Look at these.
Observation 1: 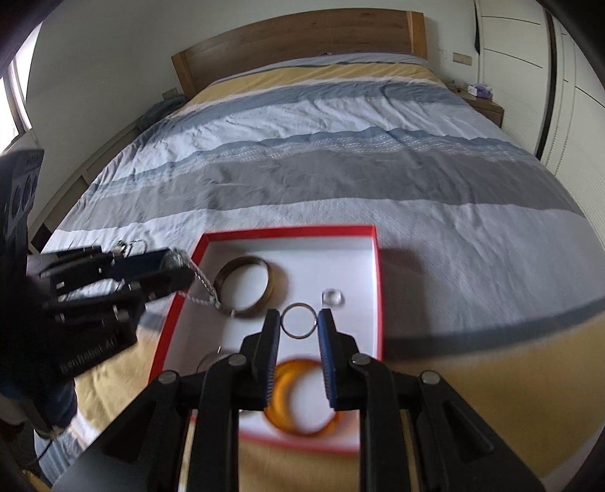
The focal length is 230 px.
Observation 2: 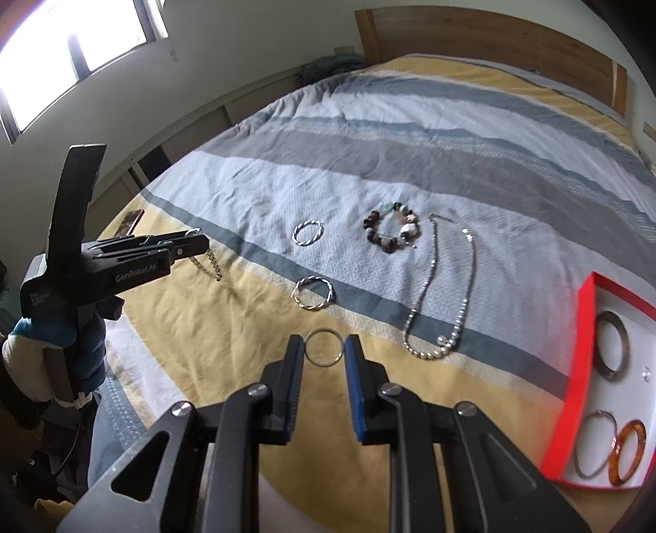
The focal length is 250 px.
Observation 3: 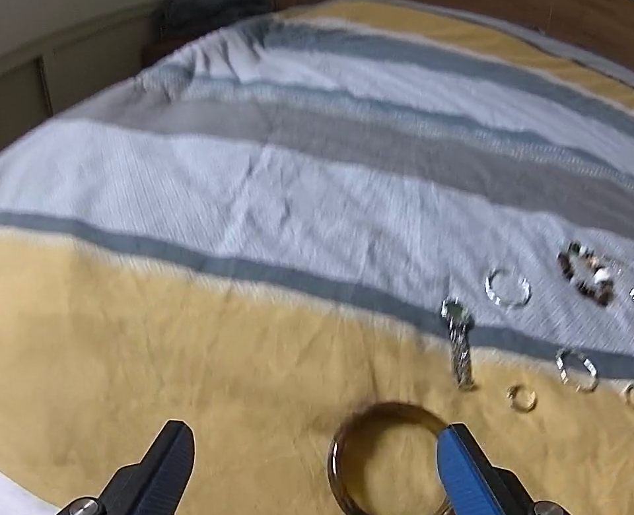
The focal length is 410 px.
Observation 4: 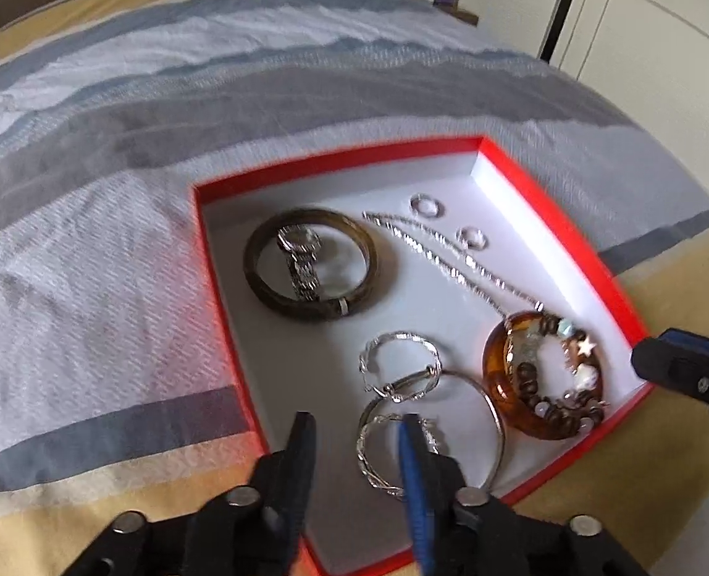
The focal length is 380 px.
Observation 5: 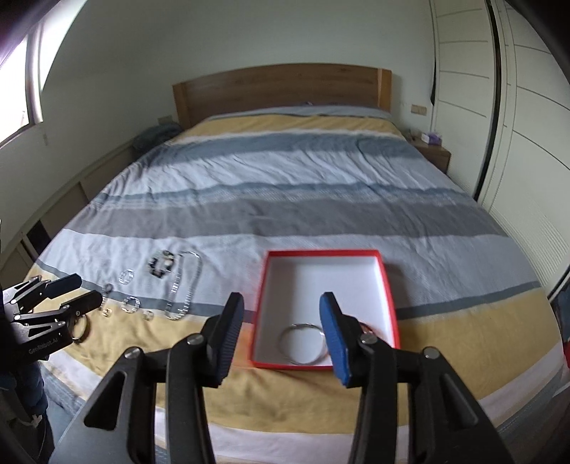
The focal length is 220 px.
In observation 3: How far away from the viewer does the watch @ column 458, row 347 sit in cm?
approx. 25.4 centimeters
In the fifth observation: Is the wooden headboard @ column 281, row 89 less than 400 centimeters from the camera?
yes
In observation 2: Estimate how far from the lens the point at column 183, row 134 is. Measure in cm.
approx. 104.6 centimeters
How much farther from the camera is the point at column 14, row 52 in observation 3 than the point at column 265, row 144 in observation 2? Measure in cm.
31.5 centimeters
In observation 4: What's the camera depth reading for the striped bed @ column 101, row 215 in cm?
approx. 21.6 centimeters
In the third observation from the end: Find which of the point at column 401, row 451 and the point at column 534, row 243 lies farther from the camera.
the point at column 534, row 243
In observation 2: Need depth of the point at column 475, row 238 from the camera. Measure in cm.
approx. 24.4 centimeters
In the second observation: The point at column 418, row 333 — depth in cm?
approx. 20.0 centimeters
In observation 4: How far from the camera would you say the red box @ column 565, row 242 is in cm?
approx. 21.5 centimeters
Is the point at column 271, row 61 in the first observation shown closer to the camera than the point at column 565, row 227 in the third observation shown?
no
